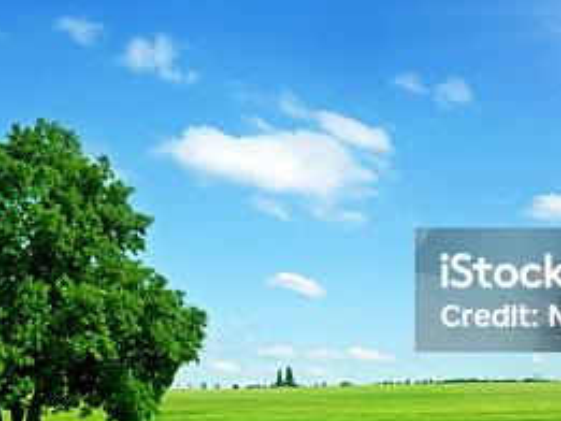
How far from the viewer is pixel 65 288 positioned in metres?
42.9

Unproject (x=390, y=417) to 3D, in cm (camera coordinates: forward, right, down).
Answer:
(7400, 729, 1376)

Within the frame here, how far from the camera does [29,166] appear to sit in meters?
44.1

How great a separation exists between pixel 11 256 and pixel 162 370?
25.5 ft

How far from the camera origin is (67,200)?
44532 millimetres

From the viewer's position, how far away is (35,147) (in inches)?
1786

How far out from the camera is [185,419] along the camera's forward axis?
79150 mm

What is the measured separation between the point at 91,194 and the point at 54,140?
274 centimetres

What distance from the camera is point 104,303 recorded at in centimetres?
4341

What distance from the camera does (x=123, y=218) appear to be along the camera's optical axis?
4649cm

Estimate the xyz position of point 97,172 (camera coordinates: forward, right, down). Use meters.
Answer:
(46.20, -7.66, -1.58)

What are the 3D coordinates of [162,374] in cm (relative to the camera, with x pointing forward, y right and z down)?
(4607, -489, 678)

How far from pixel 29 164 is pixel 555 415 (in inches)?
1515

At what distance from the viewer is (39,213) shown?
43.2 m

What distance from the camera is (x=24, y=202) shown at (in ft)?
145

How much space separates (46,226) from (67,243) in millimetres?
1096

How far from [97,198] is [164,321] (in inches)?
233

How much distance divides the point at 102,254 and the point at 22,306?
3.80 m
